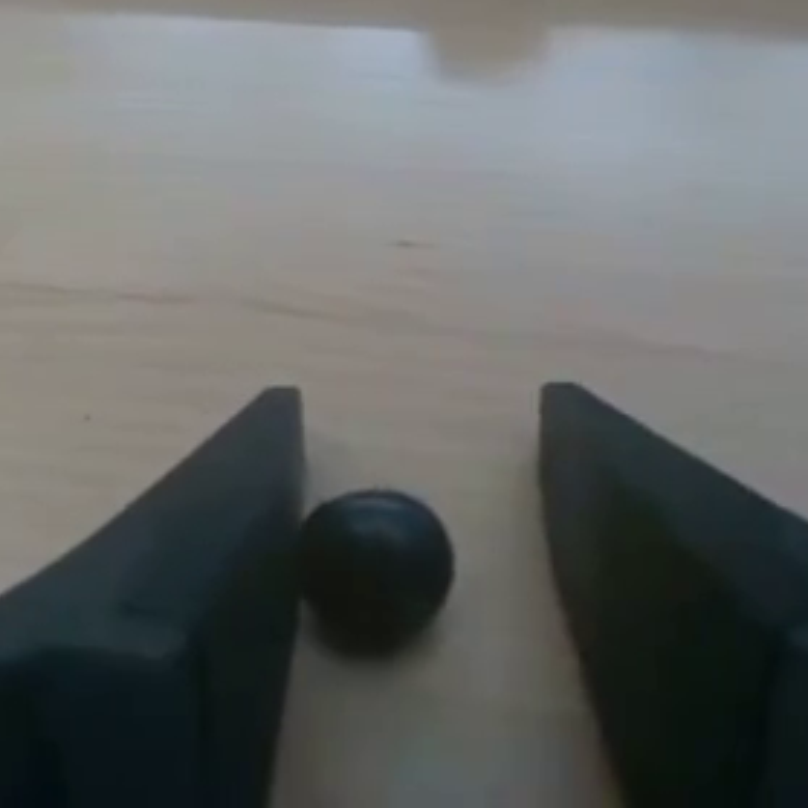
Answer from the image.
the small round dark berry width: 0.014 m.
